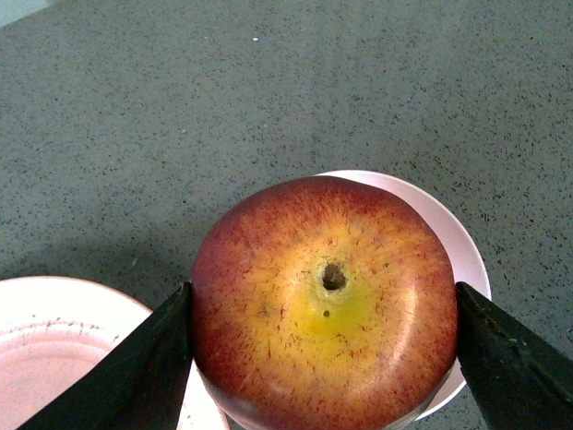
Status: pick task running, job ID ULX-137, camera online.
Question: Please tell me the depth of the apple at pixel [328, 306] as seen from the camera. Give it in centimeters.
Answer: 8.1

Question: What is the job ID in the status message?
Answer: ULX-137

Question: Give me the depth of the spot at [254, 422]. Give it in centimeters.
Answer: 8.1

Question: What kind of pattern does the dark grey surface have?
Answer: Fine speckles

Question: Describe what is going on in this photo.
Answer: A shiny, round reddish fruit sits between two black gripper fingers at the bottom of the view. Behind it is a pale pink round dish, and part of another pink dish shows at the lower left. They are on a dark grey surface.

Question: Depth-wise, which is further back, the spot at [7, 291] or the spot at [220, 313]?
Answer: spot at [7, 291]

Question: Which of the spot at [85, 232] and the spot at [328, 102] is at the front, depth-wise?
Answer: spot at [85, 232]

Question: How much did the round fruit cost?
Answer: I can't tell its price from the photo.

